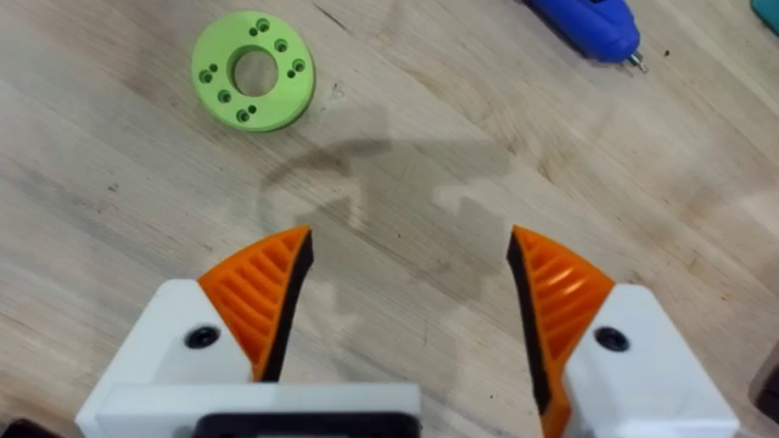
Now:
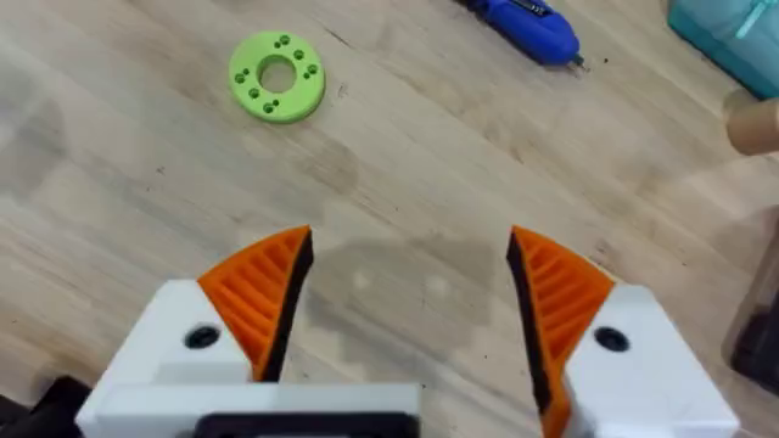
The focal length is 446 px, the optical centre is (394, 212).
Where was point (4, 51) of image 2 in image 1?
out of view
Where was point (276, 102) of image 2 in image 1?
[253, 109]
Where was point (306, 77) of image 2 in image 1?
[290, 75]
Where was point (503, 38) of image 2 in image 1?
[541, 21]
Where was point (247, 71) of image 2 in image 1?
[215, 67]
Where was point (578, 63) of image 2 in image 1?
[635, 62]
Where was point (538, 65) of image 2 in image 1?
[583, 57]
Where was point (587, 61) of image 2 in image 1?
[645, 58]
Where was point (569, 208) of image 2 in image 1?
[600, 235]
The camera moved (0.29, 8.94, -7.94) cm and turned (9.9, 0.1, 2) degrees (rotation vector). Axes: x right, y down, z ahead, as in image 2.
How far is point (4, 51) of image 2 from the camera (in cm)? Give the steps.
In image 1: out of view, so can't triangulate
Estimated depth ≈ 41.1 cm
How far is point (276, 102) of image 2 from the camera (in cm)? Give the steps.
In image 1: (253, 109)
Lens distortion: small
Without the rotation = (253, 109) rotated by (-9.9, -0.1, -2) degrees = (253, 193)
Parallax in y = 193 − 102 = 91 px
Pixels from centre = 193 − 212 = -19 px
Depth = (focal length × move down − pixels from centre × move ahead) ÷ parallax = (446 × 8.94 − (-19) × (-7.94)) ÷ 91 = (3987.24 − 150.86) ÷ 91 = 3836.38 ÷ 91 = 42.2 cm
